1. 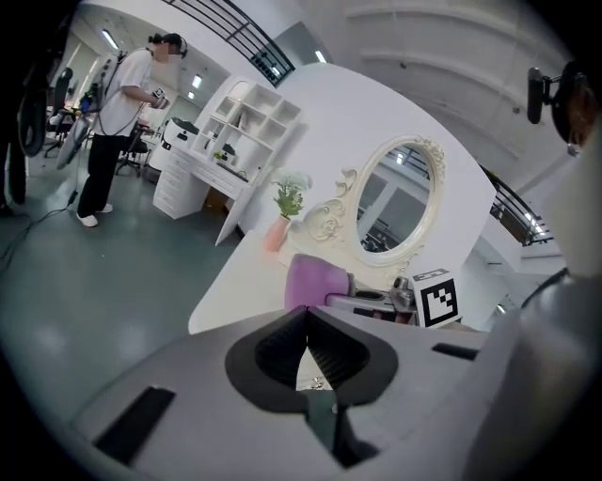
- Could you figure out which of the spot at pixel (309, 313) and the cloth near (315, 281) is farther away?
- the cloth near (315, 281)
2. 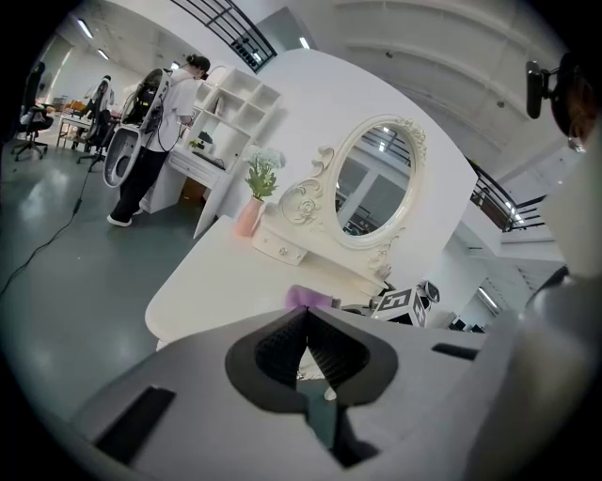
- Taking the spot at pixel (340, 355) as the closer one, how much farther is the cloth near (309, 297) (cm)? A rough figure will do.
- around 22 cm
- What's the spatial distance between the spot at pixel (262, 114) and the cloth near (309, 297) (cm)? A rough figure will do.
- around 191 cm
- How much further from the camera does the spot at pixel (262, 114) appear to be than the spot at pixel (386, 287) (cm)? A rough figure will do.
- around 61 cm
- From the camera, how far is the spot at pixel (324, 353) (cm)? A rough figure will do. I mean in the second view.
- around 8 cm
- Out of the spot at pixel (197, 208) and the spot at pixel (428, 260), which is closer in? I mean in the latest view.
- the spot at pixel (428, 260)
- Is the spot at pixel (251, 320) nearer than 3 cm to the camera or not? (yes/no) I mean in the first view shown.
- no
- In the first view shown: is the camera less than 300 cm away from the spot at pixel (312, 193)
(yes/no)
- yes
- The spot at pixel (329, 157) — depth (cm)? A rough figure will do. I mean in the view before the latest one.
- around 147 cm
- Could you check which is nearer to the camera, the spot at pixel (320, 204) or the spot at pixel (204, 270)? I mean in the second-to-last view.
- the spot at pixel (320, 204)
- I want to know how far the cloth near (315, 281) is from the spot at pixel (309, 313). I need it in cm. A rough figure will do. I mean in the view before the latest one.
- around 13 cm
